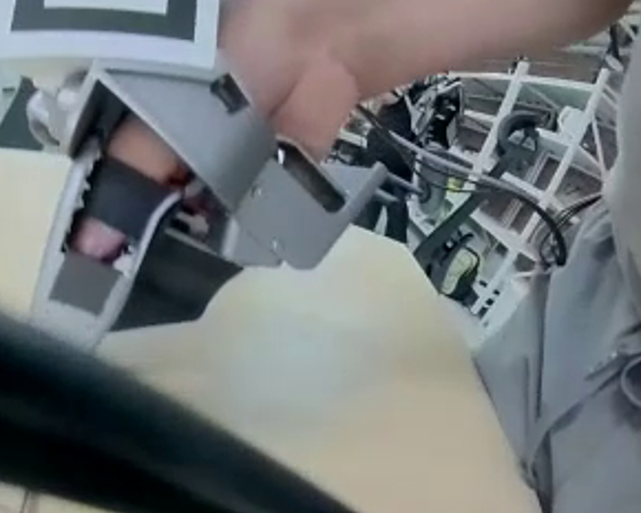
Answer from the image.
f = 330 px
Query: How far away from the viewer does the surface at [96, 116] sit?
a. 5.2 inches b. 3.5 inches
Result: b
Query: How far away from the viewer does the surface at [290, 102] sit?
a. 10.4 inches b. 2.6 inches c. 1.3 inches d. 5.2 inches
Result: d
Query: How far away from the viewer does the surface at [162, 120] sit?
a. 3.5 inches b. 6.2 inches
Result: a
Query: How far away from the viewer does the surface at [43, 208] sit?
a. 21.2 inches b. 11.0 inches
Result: b
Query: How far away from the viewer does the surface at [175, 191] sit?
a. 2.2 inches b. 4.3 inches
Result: b
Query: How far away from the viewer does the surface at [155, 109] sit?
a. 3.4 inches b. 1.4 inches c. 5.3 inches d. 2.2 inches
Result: a
